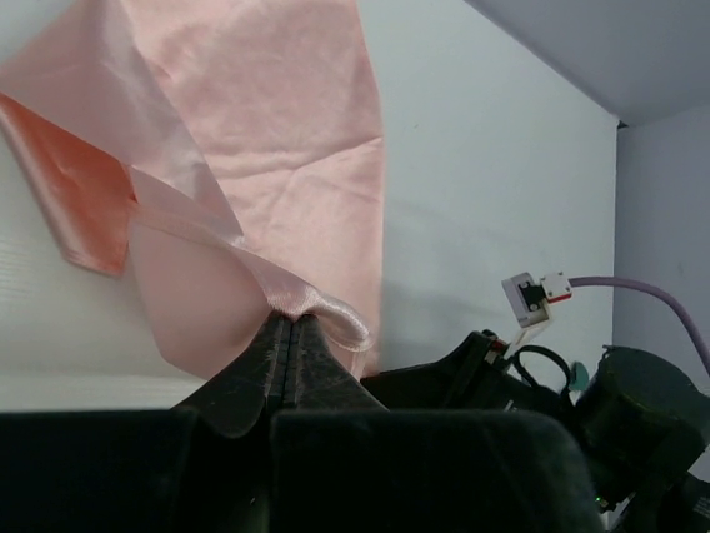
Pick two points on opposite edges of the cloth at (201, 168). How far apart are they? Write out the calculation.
Real size ≈ 30.7 cm
Endpoints: (25, 170), (382, 167)
Size in pixels = √((382 − 25)² + (170 − 167)²) = 357 px
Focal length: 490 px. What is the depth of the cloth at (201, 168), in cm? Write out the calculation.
Distance from the camera = focal length × real size / size in pixels = 490 × 30.7 / 357 = 42.1 cm
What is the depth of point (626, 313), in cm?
77.1
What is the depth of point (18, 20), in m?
0.324
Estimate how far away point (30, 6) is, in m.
0.329
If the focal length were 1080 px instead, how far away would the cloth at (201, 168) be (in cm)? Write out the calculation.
Distance from the camera = focal length × real size / size in pixels = 1080 × 30.7 / 357 = 92.9 cm
